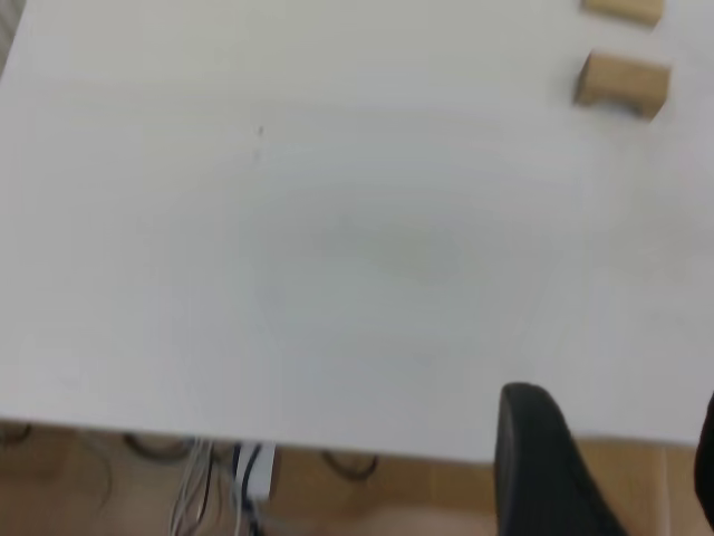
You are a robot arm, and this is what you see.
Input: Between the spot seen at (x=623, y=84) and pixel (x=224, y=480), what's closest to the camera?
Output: The spot seen at (x=623, y=84) is closer to the camera.
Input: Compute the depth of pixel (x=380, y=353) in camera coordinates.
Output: It's roughly 0.469 meters from the lens.
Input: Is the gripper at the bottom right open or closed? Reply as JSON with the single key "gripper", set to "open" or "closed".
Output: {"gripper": "open"}
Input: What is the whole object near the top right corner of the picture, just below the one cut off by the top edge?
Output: It is a small wooden block with a notch in its lower side.
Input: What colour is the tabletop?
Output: The tabletop is white.
